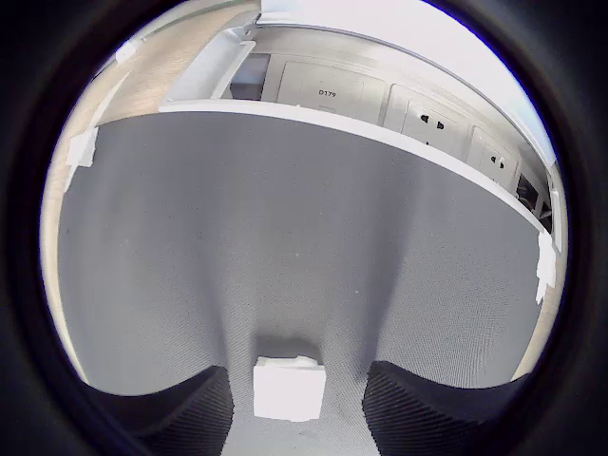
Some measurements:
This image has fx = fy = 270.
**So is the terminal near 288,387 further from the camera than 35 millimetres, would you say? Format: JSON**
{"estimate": true}

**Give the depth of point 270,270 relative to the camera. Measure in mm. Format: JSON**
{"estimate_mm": 88}

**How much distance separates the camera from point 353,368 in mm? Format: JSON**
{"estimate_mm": 85}

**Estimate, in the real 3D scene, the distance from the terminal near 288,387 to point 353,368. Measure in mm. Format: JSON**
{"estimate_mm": 25}

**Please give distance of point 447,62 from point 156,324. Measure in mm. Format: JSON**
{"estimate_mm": 225}

